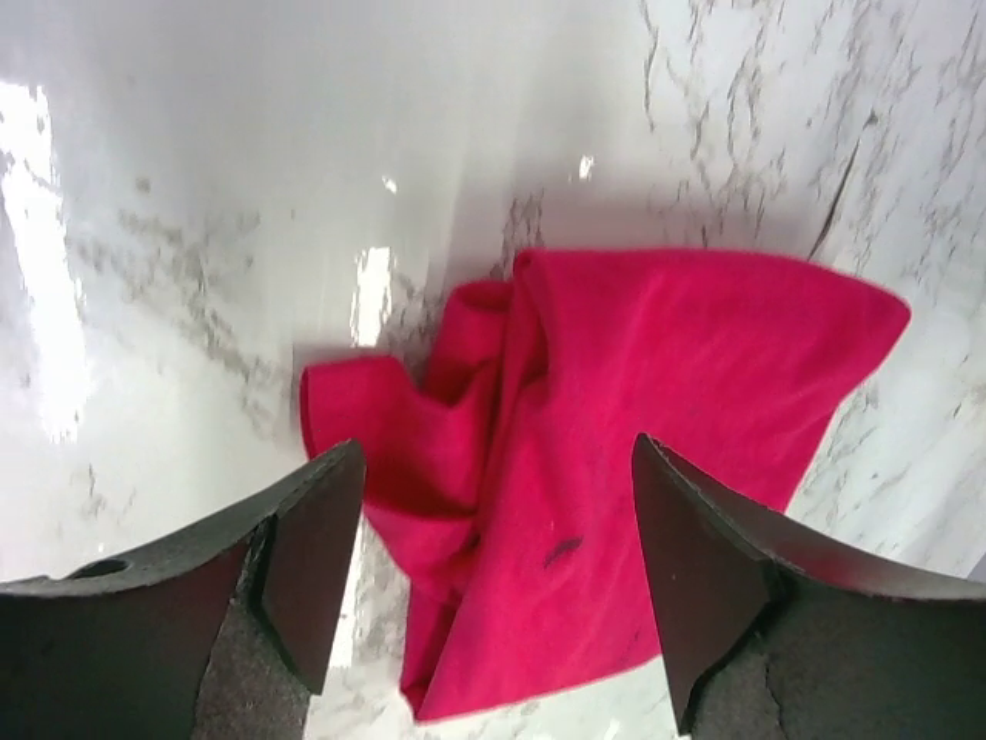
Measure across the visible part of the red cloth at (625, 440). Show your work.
Physical span ≈ 20.9 cm
Edge pixels: (382, 537), (898, 333)
Span in the image = √((898 - 382)² + (537 - 333)²) = 555 px
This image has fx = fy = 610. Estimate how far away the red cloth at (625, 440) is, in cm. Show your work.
Depth = focal length × physical span / span in the image = 610 × 20.9 / 555 = 23.0 cm
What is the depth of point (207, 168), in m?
0.153
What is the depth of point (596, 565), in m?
0.239
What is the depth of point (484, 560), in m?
0.217
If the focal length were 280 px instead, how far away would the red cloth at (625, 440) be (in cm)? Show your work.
Depth = focal length × physical span / span in the image = 280 × 20.9 / 555 = 10.5 cm
